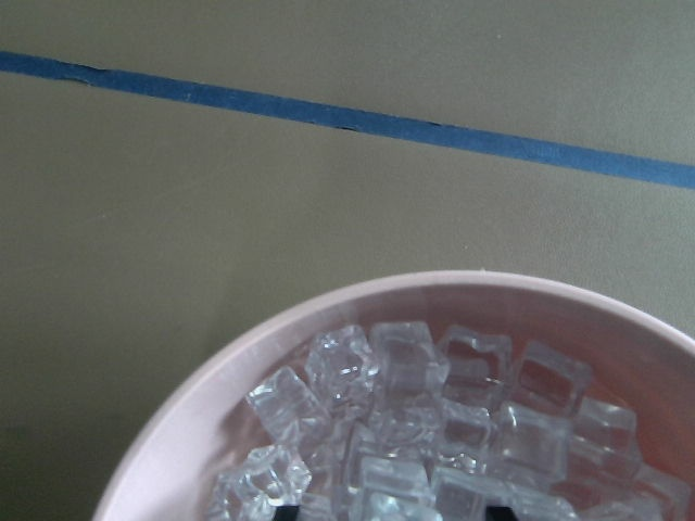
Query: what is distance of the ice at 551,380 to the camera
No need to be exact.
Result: approx. 7 inches
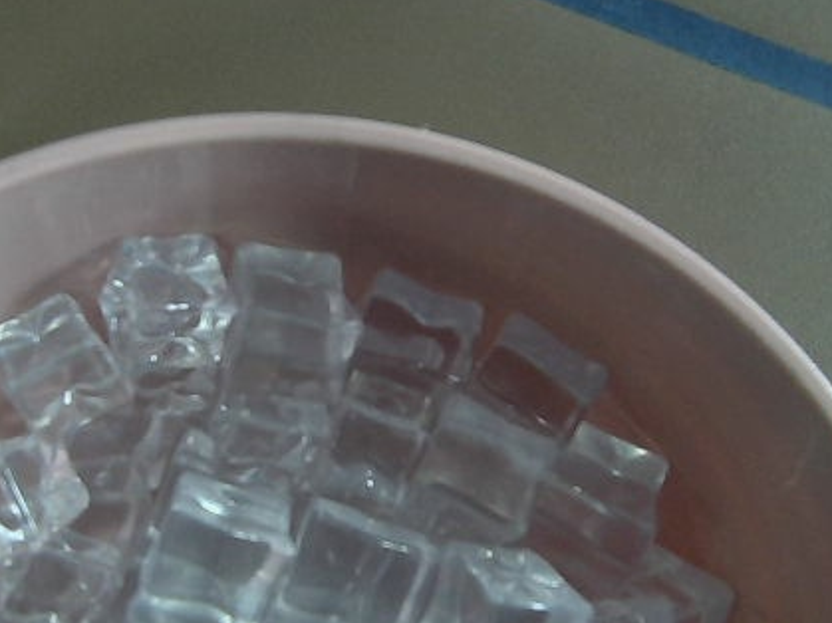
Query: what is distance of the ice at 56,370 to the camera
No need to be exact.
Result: approx. 7 inches
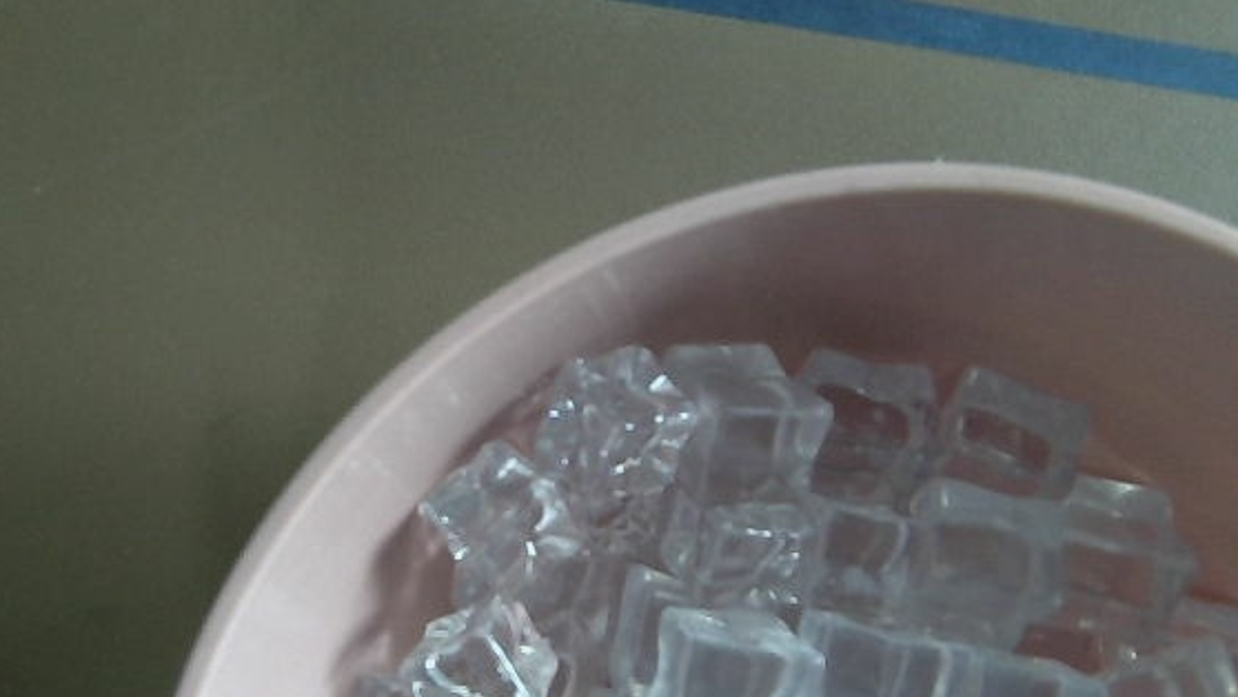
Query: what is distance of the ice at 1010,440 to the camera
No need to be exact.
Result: approx. 7 inches
